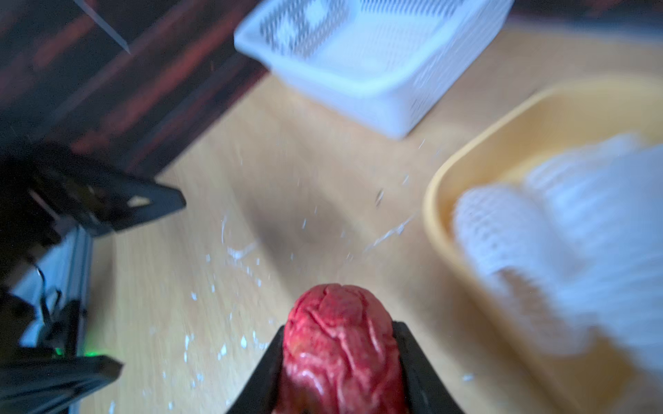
Operator: What's nearer the camera in this picture, point (272,128) or the bare red apple near (340,344)? Reply in plain English.
Robot: The nearer to the camera, of point (272,128) and the bare red apple near (340,344), is the bare red apple near (340,344).
Operator: What's nearer the camera in this picture, point (126,156) or point (486,204)? Reply in plain English.
Robot: The nearer to the camera, of point (126,156) and point (486,204), is point (486,204).
Operator: What's nearer the camera in this picture, point (424,29) or point (343,189)? Reply in plain English.
Robot: The nearer to the camera, of point (424,29) and point (343,189), is point (343,189).
